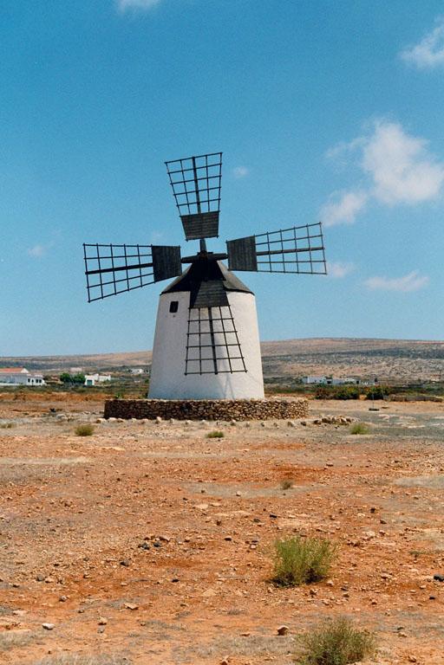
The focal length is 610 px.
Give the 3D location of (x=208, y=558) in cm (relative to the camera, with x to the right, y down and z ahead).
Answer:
(-15, 258, 697)

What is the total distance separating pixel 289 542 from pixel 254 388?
1966 centimetres

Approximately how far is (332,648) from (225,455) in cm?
1083

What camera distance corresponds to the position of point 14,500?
9547mm

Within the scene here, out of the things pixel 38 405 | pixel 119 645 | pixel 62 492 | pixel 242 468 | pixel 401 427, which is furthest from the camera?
pixel 38 405

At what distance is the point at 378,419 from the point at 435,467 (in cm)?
1357

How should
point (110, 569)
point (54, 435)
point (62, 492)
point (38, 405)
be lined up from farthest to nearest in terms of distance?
1. point (38, 405)
2. point (54, 435)
3. point (62, 492)
4. point (110, 569)

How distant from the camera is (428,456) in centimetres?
1460

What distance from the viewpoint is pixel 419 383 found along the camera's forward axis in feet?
251

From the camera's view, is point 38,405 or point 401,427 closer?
point 401,427

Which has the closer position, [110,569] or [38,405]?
[110,569]

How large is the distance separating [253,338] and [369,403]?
1779cm

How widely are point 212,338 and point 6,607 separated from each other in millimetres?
19798

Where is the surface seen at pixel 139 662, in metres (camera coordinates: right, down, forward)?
(-0.59, 2.37, 4.39)

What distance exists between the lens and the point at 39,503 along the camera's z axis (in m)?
9.40

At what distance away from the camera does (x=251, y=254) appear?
27062 mm

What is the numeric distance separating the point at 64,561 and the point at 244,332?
64.7 feet

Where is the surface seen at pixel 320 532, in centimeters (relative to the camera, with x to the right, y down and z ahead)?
(126, 257, 789)

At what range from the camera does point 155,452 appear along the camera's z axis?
1551 centimetres

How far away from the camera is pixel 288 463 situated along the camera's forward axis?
542 inches

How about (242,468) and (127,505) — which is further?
(242,468)

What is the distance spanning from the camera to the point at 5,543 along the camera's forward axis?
7.39 m

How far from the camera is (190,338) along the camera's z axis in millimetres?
25391
